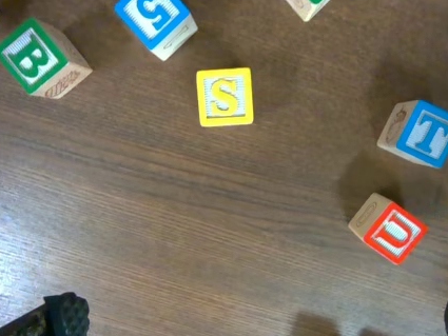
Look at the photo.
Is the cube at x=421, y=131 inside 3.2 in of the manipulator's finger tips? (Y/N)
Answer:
N
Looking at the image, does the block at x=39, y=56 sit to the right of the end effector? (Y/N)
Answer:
N
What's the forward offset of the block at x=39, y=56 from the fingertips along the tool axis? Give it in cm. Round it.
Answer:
13
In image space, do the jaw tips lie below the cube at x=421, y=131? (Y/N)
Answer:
Y
